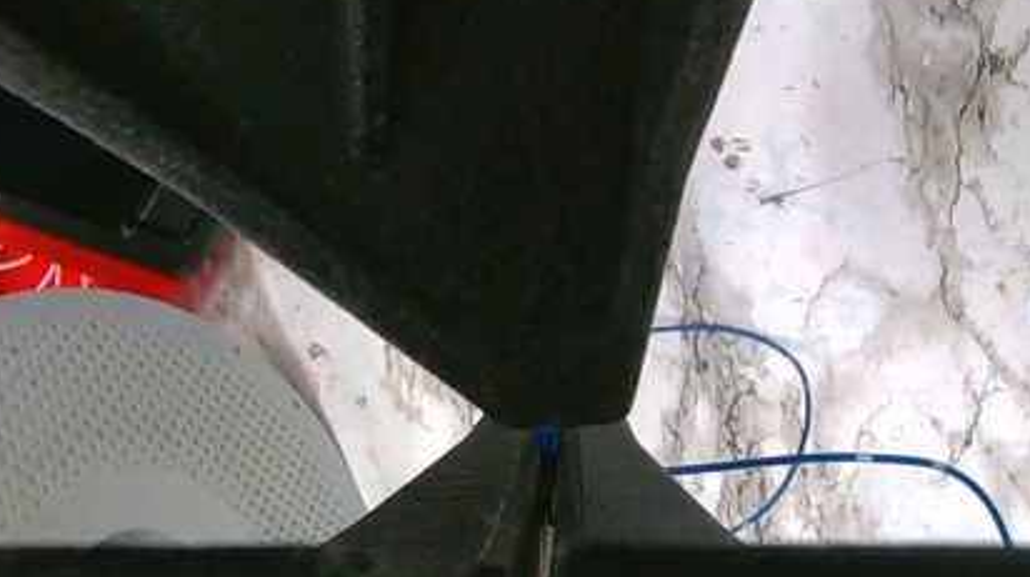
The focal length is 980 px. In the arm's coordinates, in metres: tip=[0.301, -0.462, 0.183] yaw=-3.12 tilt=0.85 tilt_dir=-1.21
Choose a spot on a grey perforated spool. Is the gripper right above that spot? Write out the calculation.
Grey perforated spool: at (63, 418)
Where the gripper would land: (772, 278)
Gap right in the image ≈ -0.176 m
Gap up in the image ≈ -0.036 m
Image right, in the arm's axes = (cos(yaw), sin(yaw)) = (cos(-3.12), sin(-3.12)) = (-1.000, -0.022)
Image up, in the arm's axes = (-sin(yaw), cos(yaw)) = (0.022, -1.000)
Move = gap right × image right + gap up × image up = -0.176 × (-1.000, -0.022) + (-0.036) × (0.022, -1.000) = (0.175, 0.040) m
Goal = tip + move = (0.301, -0.462) + (0.175, 0.040) = (0.476, -0.422) m
Length of the move = √(0.175² + 0.040²) = 0.180 m
Lined up (within 0.02 m)? 0.180 ≥ 0.02, so no
